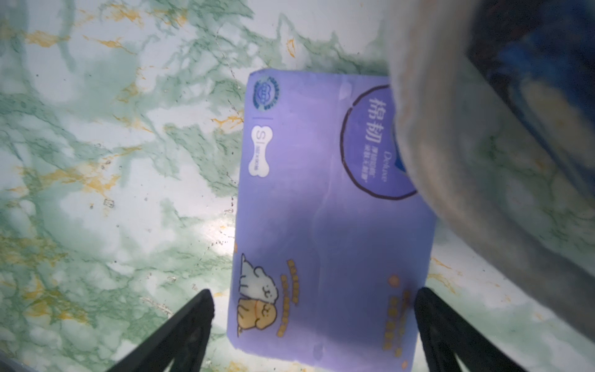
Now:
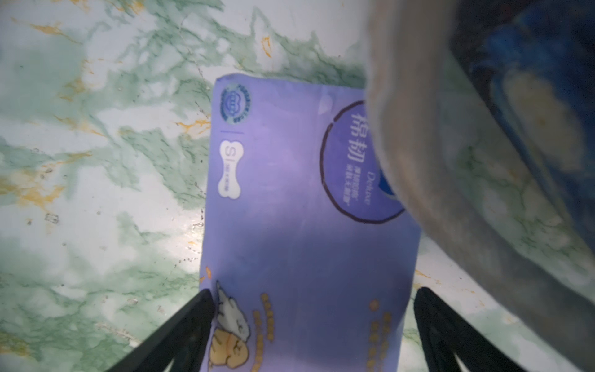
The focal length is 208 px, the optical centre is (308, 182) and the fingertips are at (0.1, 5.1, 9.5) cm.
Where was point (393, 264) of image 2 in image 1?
[410, 242]
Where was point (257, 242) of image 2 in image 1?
[283, 215]
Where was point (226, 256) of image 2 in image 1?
[255, 229]
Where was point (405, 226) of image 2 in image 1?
[421, 205]
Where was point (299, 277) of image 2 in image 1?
[321, 250]
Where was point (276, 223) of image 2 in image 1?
[300, 198]
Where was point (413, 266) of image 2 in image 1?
[430, 247]
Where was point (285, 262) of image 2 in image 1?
[308, 233]
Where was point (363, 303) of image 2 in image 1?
[382, 278]
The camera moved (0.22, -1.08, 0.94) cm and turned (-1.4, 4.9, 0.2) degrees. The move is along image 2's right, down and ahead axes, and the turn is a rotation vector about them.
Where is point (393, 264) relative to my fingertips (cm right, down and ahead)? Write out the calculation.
Same point in image 1: (410, 242)
Lens distortion: small
With the camera's turn undone = (410, 242) rotated by (1.4, -4.9, -0.2) degrees = (388, 234)
Disparity in y = 234 - 264 = -30 px
Pixels from centre = 234 - 182 = 52 px
Depth = (focal length · move down - pixels from centre · move ahead) / disparity = (208 · (-1.08) - 52 · 0.94) / (-30) = (-224.64 - 48.88) / (-30) = -273.52 / (-30) = 9.1 cm
Right of the camera ≈ 3.7 cm
Down from the camera ≈ 3.4 cm
From the fingertips = (right, down, depth) - fingertips = (3.7, 3.4, 9.1) - (0.1, 5.1, 9.5) = (3.6, -1.7, -0.4) cm
Between the fingers? maybe
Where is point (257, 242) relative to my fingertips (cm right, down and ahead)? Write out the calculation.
Same point in image 1: (283, 215)
Lens distortion: small
With the camera's turn undone = (283, 215) rotated by (1.4, -4.9, -0.2) degrees = (265, 210)
Disparity in y = 210 - 242 = -32 px
Pixels from centre = 210 - 182 = 28 px
Depth = (focal length · move down - pixels from centre · move ahead) / disparity = (208 · (-1.08) - 28 · 0.94) / (-32) = (-224.64 - 26.32) / (-32) = -250.96 / (-32) = 7.8 cm
Right of the camera ≈ -2.0 cm
Down from the camera ≈ 2.1 cm
From the fingertips = (right, down, depth) - fingertips = (-2.0, 2.1, 7.8) - (0.1, 5.1, 9.5) = (-2.1, -3.0, -1.7) cm
Between the fingers? no
